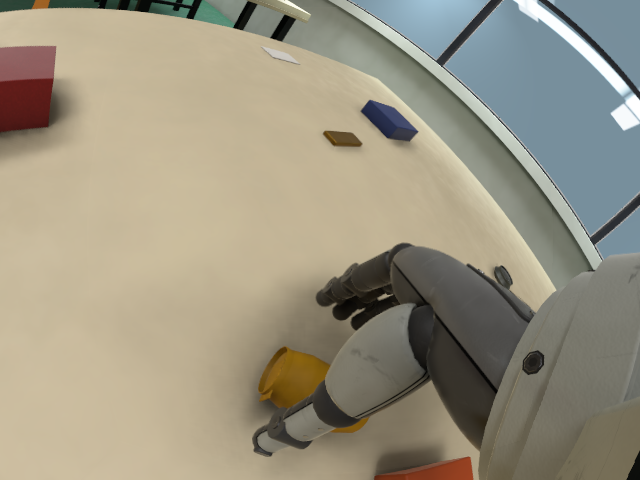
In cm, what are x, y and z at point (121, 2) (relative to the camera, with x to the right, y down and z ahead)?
(-134.2, -160.5, 121.7)

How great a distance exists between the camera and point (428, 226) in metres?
0.418

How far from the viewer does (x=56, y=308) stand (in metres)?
0.109

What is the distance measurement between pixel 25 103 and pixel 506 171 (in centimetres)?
255.7

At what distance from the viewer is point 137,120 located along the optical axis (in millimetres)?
220

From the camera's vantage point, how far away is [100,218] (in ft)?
0.503

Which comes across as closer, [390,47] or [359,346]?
[359,346]

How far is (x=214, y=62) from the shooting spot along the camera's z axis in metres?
0.374

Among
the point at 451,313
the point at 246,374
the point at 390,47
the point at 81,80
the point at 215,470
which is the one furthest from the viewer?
the point at 390,47

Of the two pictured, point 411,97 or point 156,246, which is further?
point 411,97

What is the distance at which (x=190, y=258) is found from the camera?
179 millimetres

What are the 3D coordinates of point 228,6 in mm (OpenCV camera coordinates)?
(-1376, -3512, 3343)

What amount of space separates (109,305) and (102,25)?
449 millimetres

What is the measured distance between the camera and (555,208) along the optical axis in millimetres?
1764

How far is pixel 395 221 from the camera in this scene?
36.5 cm

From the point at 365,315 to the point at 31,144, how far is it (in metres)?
0.276

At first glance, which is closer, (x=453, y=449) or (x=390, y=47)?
(x=453, y=449)

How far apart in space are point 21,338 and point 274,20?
399.2 cm

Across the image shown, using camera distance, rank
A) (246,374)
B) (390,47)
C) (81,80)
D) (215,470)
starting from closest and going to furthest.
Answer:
(215,470)
(246,374)
(81,80)
(390,47)

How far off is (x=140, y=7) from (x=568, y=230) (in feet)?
10.572

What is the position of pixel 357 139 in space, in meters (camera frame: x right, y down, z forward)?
(0.059, -0.158, 0.447)

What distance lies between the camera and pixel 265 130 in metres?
0.326

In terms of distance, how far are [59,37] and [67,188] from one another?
0.297 metres
